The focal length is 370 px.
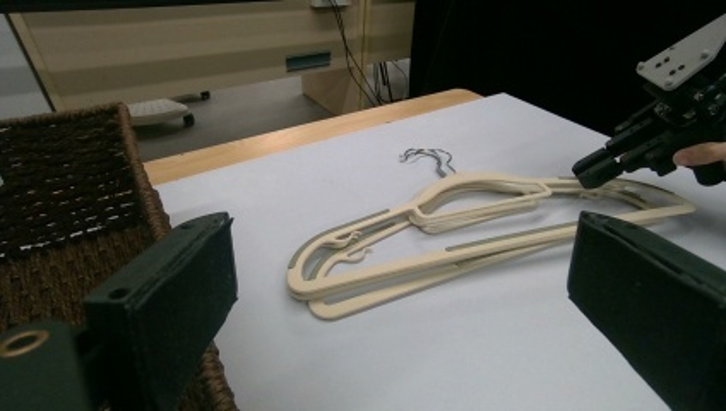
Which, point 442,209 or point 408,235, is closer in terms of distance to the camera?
point 408,235

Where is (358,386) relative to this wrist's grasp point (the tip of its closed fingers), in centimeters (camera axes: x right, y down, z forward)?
(-1.3, 11.4, 13.6)

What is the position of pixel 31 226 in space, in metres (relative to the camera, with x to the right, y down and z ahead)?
(-0.278, 0.018, 0.308)

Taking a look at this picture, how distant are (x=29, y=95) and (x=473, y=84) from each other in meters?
1.51

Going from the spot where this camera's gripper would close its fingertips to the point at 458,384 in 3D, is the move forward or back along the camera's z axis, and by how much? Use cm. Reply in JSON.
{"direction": "forward", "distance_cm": 14.0}

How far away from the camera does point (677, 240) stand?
0.39m

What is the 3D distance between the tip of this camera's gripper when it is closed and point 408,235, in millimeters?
265

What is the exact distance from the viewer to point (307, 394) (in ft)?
0.80

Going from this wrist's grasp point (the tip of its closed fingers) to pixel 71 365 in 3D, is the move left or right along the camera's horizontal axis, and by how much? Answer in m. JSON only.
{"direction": "left", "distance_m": 0.050}

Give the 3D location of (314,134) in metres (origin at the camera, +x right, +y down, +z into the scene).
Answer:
(-0.077, -0.111, 0.581)

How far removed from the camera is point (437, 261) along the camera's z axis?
330mm

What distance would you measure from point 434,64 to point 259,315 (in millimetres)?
1437

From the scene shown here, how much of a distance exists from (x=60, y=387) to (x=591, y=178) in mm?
460

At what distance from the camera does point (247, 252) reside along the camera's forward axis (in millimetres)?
343

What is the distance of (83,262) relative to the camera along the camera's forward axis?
311mm

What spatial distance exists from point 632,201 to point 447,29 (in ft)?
3.91

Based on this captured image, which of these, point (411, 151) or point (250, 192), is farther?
point (411, 151)

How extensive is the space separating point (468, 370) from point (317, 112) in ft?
6.33

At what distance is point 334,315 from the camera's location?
291 millimetres

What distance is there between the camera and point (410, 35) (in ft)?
5.95

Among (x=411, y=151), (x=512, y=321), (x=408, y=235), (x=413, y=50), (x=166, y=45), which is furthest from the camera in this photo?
(x=413, y=50)

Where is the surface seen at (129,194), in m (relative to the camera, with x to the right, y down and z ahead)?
(-0.217, -0.010, 0.342)

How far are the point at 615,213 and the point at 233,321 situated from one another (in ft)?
1.37

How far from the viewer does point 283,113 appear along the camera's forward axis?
6.624ft

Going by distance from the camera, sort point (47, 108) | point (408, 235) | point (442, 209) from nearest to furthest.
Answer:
1. point (408, 235)
2. point (442, 209)
3. point (47, 108)

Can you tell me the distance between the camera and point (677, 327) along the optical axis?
0.216ft

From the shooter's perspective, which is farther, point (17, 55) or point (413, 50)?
point (413, 50)
